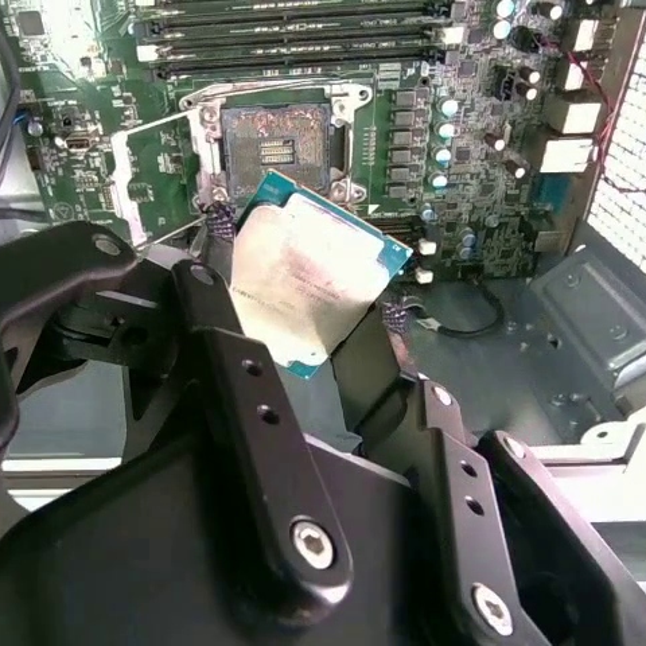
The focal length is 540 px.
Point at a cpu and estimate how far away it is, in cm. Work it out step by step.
Pixel: (314, 288)
Endpoints: (234, 241), (363, 316)
Size in pixels = √((363 - 234)² + (316 - 241)²) = 149 px
Actual size ≈ 4.2 cm
Depth = focal length · actual size / size in pixels = 540 · 4.2 / 149 = 15.2 cm
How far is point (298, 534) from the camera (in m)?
0.06
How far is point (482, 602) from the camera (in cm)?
6.6
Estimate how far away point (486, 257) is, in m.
0.34
